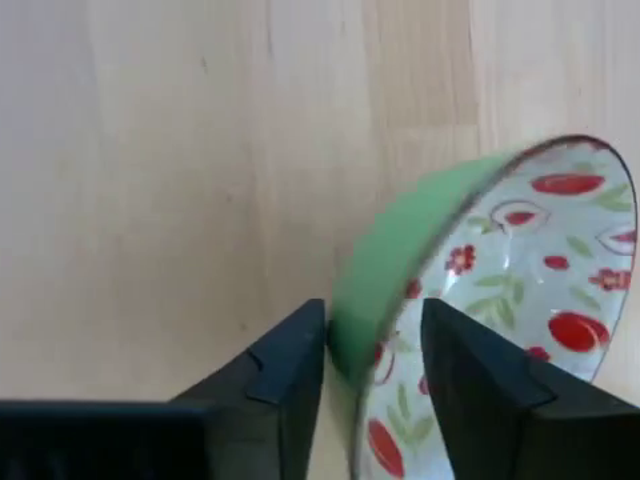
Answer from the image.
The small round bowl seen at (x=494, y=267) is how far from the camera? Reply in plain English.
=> Close to 15.4 centimeters.
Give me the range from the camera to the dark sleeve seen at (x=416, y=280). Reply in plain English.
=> I don't see any dark sleeve in this image.
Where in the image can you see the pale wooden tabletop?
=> (x=106, y=187)
